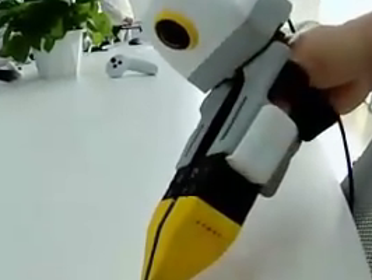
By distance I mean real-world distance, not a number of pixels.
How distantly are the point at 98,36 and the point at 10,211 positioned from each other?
66.0 centimetres

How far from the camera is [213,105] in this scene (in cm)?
18.3

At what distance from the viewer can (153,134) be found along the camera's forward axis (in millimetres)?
360

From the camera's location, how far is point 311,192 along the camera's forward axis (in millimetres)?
250

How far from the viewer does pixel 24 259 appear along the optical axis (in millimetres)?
162

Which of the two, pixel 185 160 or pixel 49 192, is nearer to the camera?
pixel 185 160

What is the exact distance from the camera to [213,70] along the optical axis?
175mm

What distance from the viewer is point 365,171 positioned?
250 millimetres

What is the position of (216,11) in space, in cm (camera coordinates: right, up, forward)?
(1.6, 6.6, 14.1)

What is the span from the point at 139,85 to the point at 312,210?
47.3 centimetres

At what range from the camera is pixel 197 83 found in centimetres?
19.2

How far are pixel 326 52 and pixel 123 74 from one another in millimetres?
622

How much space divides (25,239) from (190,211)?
13.8 cm

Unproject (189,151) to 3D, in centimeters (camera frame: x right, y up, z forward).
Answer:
(0.2, -0.7, 17.5)

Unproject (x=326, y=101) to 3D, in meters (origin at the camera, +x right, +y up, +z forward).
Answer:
(0.096, 0.028, 0.186)

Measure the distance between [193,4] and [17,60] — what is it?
0.712 m

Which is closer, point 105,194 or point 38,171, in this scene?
point 105,194

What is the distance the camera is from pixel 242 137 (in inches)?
4.90

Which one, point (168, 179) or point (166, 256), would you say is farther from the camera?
point (168, 179)

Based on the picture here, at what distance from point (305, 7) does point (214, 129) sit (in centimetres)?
585.4

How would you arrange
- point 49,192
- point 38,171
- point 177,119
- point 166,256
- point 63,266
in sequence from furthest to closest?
point 177,119 → point 38,171 → point 49,192 → point 63,266 → point 166,256

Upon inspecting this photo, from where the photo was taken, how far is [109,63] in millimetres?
704

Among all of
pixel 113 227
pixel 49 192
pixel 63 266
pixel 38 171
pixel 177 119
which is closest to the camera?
pixel 63 266
